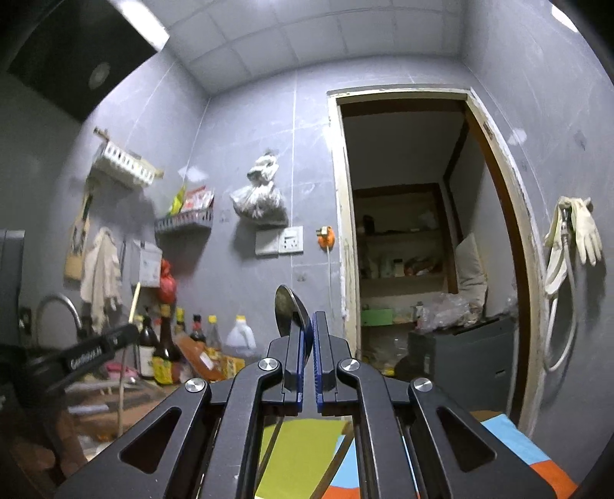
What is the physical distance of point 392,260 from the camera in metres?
1.940

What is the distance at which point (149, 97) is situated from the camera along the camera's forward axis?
73.4cm

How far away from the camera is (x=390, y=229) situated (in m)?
2.015

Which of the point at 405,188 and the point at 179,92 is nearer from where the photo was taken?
the point at 179,92

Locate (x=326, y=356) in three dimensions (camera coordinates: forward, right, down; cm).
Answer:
(8.6, 0.8, 3.9)

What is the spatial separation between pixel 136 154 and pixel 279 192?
65.0 cm

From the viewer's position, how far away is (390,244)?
1985 millimetres

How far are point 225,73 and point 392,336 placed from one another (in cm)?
221.8

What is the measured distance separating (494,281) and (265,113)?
1565 millimetres

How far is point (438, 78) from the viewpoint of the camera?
803mm

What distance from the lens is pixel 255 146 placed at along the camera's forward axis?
94.6 cm

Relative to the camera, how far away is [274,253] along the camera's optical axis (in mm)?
790

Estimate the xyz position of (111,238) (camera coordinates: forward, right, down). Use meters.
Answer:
(0.625, -0.684, -0.065)

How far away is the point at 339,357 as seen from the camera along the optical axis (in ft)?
0.284

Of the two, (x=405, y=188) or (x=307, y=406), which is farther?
(x=405, y=188)

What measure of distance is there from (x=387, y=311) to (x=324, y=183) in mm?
1284

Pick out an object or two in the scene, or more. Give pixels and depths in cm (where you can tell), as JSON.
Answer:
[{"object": "open doorway", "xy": [406, 238], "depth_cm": 195.6}, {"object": "white panelled ceiling", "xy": [314, 42]}]

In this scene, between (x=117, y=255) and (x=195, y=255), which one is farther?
(x=195, y=255)
